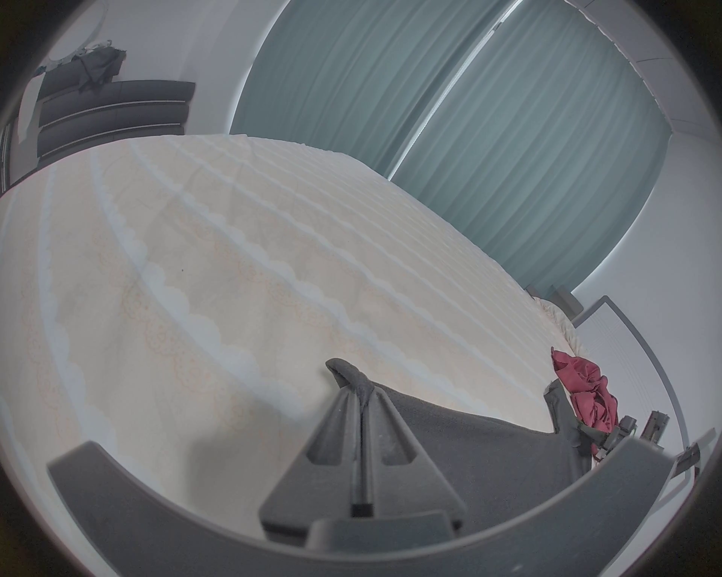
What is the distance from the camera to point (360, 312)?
167mm

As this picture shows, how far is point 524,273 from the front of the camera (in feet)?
4.011

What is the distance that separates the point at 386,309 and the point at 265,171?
0.304 m

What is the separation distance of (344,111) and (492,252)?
59.31 inches

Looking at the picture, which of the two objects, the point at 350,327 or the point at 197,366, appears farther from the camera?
the point at 350,327

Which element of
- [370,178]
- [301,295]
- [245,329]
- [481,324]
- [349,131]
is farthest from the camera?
[349,131]

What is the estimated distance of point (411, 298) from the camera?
224 millimetres

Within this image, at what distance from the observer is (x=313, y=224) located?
23.1 centimetres

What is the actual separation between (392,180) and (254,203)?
4.264ft

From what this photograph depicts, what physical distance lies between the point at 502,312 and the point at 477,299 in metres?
0.107

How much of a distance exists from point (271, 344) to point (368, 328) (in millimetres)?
77

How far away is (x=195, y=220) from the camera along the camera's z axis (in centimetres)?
13.8

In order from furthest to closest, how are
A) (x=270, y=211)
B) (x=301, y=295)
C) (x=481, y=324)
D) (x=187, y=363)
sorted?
(x=481, y=324), (x=270, y=211), (x=301, y=295), (x=187, y=363)

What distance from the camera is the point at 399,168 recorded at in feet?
3.955

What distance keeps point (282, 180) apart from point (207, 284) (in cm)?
25.0

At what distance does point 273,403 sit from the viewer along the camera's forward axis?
87mm

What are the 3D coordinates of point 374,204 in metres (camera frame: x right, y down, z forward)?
(0.034, -0.199, 0.434)

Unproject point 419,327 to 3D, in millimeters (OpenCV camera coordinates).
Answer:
(61, 39, 194)

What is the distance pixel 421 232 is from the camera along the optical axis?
0.465 meters

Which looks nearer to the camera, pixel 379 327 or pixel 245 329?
pixel 245 329

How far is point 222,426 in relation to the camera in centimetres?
6.7

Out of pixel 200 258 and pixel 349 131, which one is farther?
pixel 349 131

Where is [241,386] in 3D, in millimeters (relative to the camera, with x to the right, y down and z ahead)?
(-61, 50, 84)
